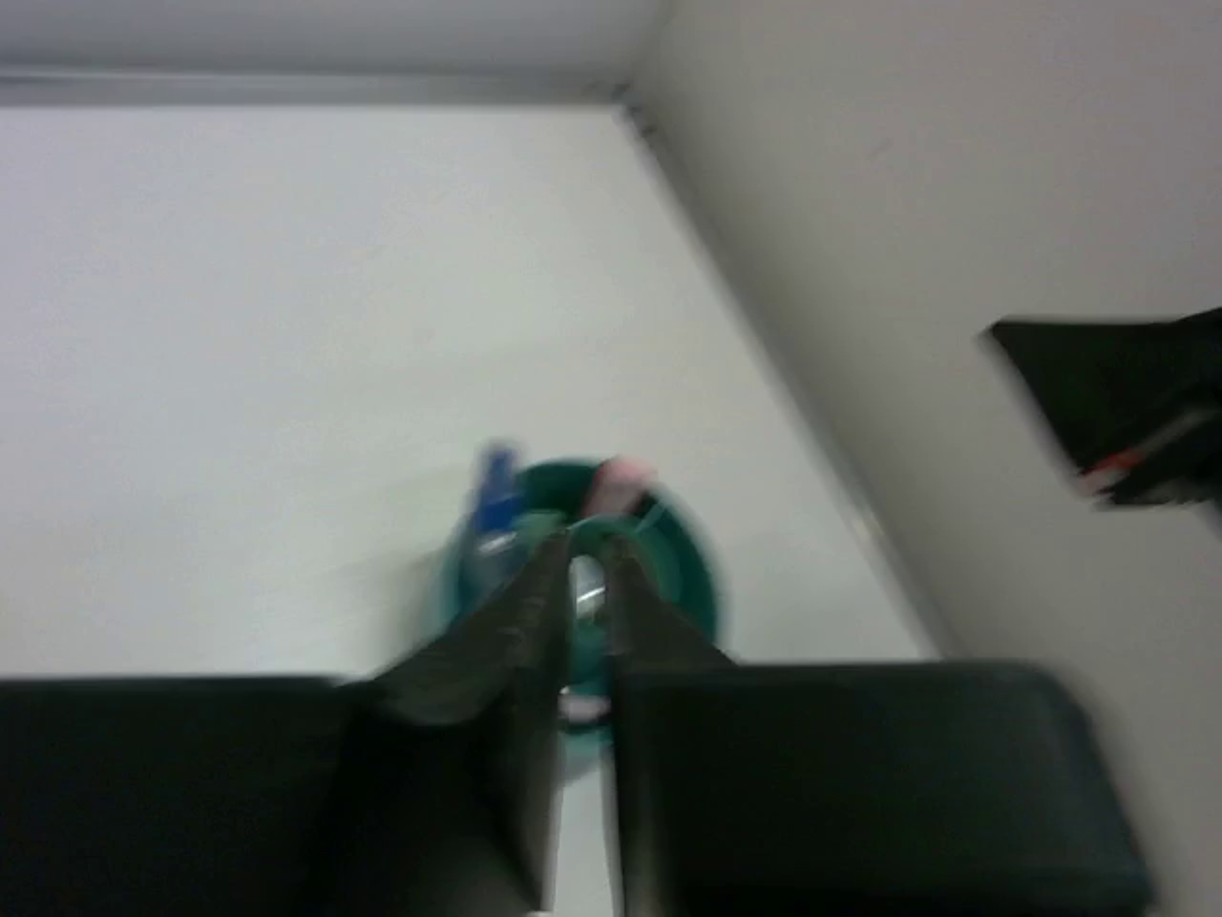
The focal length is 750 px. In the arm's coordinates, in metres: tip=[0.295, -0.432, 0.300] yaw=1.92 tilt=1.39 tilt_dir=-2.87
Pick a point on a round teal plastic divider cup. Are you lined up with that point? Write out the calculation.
Round teal plastic divider cup: pixel (554, 486)
Where the gripper would land if lowered straight down: (381, 748)
Error right in the picture ≈ 0.068 m
Error up in the picture ≈ 0.133 m
Picture right, in the arm's axes = (cos(yaw), sin(yaw)) = (cos(1.92), sin(1.92)) = (-0.342, 0.940)
Picture up, in the arm's axes = (-sin(yaw), cos(yaw)) = (-0.940, -0.342)
Move = error right · picture right + error up · picture up = 0.068 · (-0.342, 0.940) + 0.133 · (-0.940, -0.342) = (-0.148, 0.018) m
Target = tip + move = (0.295, -0.432) + (-0.148, 0.018) = (0.147, -0.414) m
Length of the move = √((-0.148)² + 0.018²) = 0.149 m
Lined up (within 0.02 m)? 0.149 ≥ 0.02, so no
